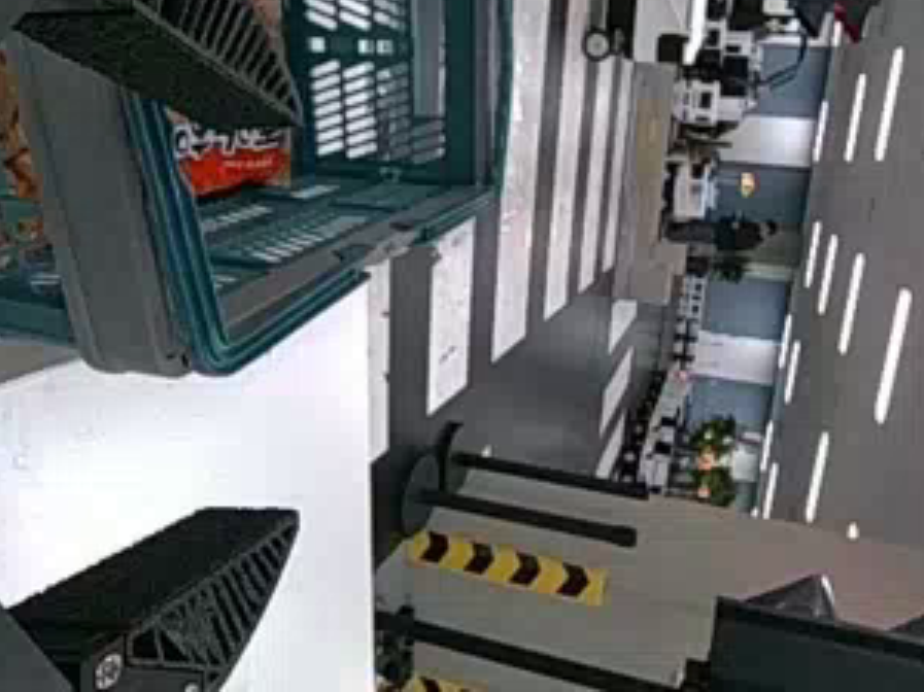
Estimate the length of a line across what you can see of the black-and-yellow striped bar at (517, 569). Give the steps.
Actual span ~ 76.8 cm
Endpoints: (413, 545), (602, 589)
Apparent span = sqrt((602 - 413)**2 + (589 - 545)**2) = 194 px
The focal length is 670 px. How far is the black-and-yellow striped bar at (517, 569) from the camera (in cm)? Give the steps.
Depth = focal length * actual span / apparent span = 670 * 76.8 / 194 = 265.2 cm
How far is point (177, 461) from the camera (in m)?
0.429
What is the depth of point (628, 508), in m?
3.081
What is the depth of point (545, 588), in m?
2.529
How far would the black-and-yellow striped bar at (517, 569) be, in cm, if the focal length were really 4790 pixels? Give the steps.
Depth = focal length * actual span / apparent span = 4790 * 76.8 / 194 = 1896.2 cm
